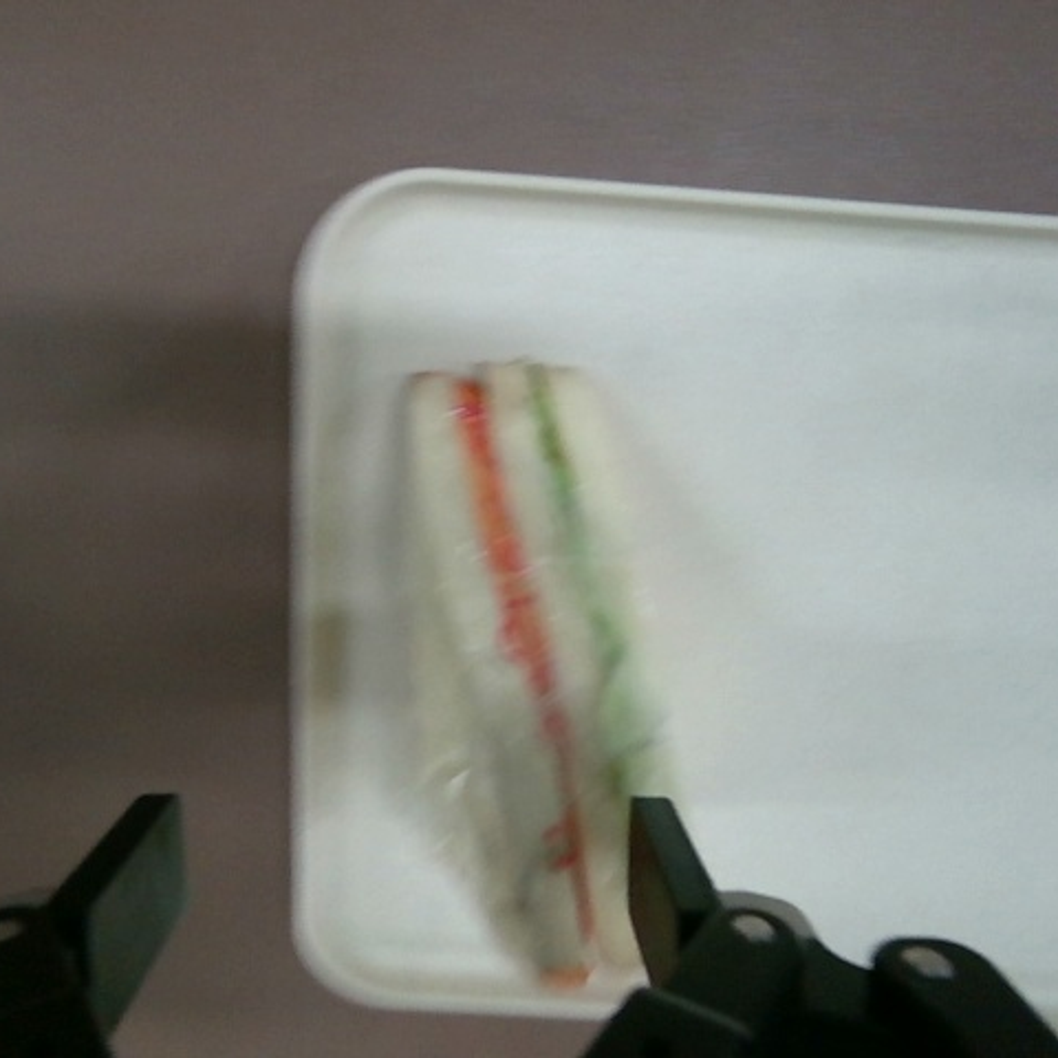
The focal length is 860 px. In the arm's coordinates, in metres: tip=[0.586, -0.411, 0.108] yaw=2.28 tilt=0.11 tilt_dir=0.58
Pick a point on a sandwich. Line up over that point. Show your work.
Sandwich: pixel (525, 662)
Spot straight below the gripper: (428, 694)
Gap right in the picture ~ 0.023 m
Gap up in the picture ~ 0.017 m
Picture right, in the arm's axes = (cos(yaw), sin(yaw)) = (cos(2.28), sin(2.28)) = (-0.651, 0.759)
Picture up, in the arm's axes = (-sin(yaw), cos(yaw)) = (-0.759, -0.651)
Move = gap right * picture right + gap up * picture up = 0.023 * (-0.651, 0.759) + 0.017 * (-0.759, -0.651) = (-0.028, 0.006) m
New position = tip + move = (0.586, -0.411) + (-0.028, 0.006) = (0.558, -0.405) m
Distance to move = sqrt((-0.028)**2 + 0.006**2) = 0.029 m
Lined up before moving (within 0.02 m)? 0.029 >= 0.02, so no
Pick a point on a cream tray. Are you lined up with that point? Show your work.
Cream tray: pixel (911, 552)
Spot straight below the gripper: (428, 694)
Gap right in the picture ~ 0.142 m
Gap up in the picture ~ 0.020 m
Picture right, in the arm's axes = (cos(yaw), sin(yaw)) = (cos(2.28), sin(2.28)) = (-0.651, 0.759)
Picture up, in the arm's axes = (-sin(yaw), cos(yaw)) = (-0.759, -0.651)
Move = gap right * picture right + gap up * picture up = 0.142 * (-0.651, 0.759) + 0.020 * (-0.759, -0.651) = (-0.108, 0.095) m
New position = tip + move = (0.586, -0.411) + (-0.108, 0.095) = (0.478, -0.316) m
Distance to move = sqrt((-0.108)**2 + 0.095**2) = 0.144 m
Lined up (within 0.02 m)? 0.144 >= 0.02, so no
